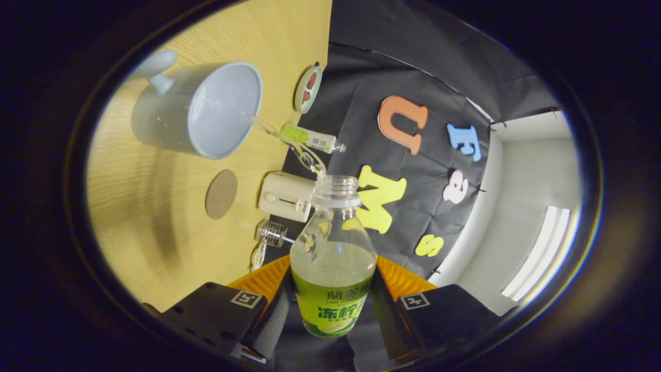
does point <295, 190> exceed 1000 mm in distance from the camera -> No.
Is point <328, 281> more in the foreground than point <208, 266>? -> Yes.
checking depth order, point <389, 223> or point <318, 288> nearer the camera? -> Point <318, 288>.
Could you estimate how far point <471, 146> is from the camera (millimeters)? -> Roughly 854 mm.
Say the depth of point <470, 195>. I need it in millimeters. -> Roughly 962 mm.
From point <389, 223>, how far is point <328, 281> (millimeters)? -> Roughly 902 mm.
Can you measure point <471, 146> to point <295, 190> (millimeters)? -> Roughly 1221 mm.
